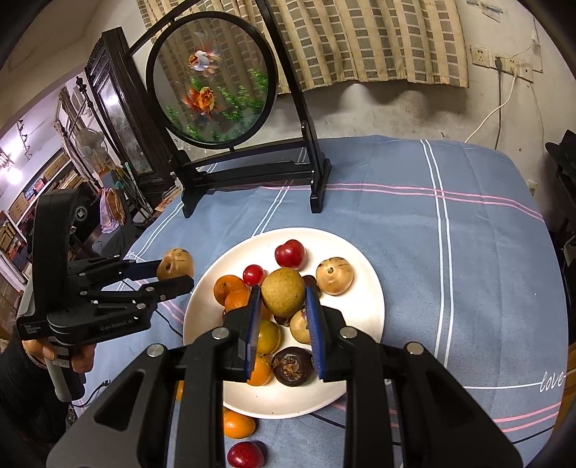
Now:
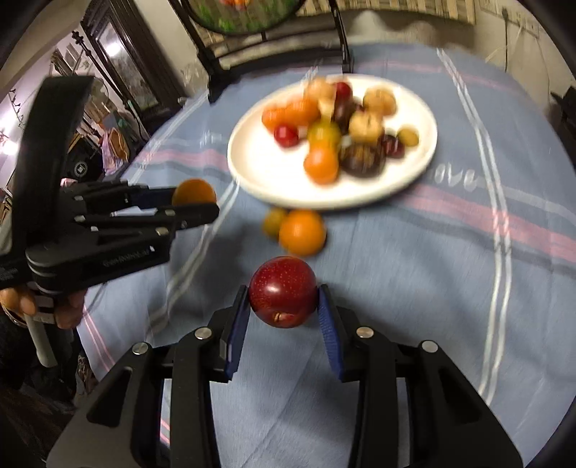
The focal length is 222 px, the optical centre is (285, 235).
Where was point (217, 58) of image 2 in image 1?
[190, 165]
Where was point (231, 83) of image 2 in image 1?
[206, 193]
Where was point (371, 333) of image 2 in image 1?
on the gripper
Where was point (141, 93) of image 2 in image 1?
[137, 157]
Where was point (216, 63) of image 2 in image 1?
[190, 171]
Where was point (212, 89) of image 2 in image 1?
[187, 200]
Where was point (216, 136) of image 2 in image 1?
hidden
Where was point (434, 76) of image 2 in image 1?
[413, 205]
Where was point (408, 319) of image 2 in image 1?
out of view
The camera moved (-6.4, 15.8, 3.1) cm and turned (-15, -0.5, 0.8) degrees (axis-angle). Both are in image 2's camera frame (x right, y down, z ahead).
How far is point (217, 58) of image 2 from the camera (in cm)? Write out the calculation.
Same point in image 1: (190, 165)
Lens distortion: too large to triangulate
Depth by eye ≈ 41.8 cm
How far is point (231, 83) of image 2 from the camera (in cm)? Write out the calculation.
Same point in image 1: (206, 193)
Lens distortion: too large to triangulate
Depth by eye ≈ 49.8 cm
